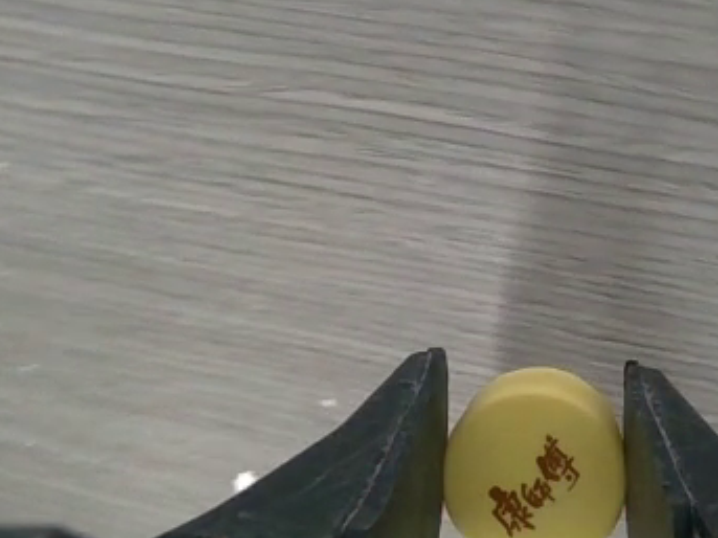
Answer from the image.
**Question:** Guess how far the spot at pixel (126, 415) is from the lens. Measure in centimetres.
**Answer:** Approximately 23.2 centimetres.

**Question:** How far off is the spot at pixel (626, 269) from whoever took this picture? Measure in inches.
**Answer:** Approximately 7.3 inches.

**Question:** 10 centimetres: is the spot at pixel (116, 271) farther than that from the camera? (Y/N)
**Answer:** Y.

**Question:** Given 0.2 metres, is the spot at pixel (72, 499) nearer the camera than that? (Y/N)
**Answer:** N.

